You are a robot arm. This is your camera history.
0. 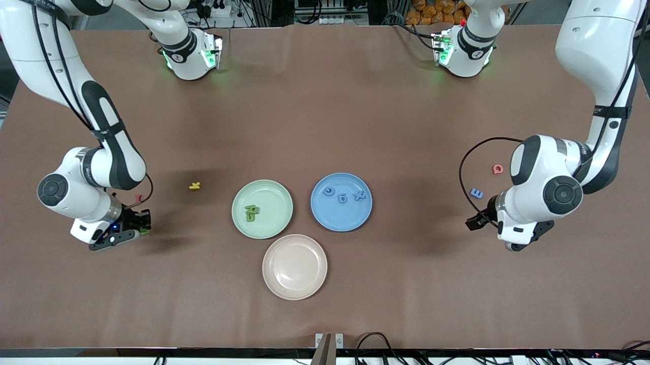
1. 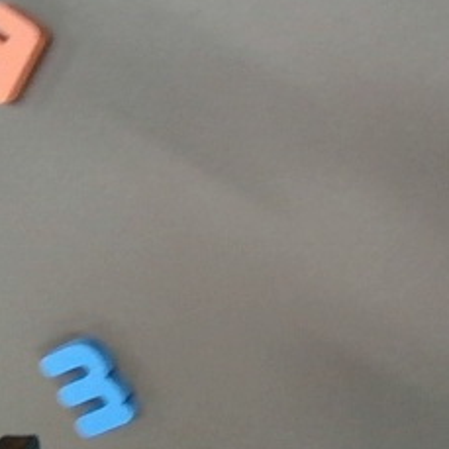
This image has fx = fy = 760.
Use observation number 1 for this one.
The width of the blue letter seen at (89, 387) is 26 mm.
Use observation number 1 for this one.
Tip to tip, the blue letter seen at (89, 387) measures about 37 mm.
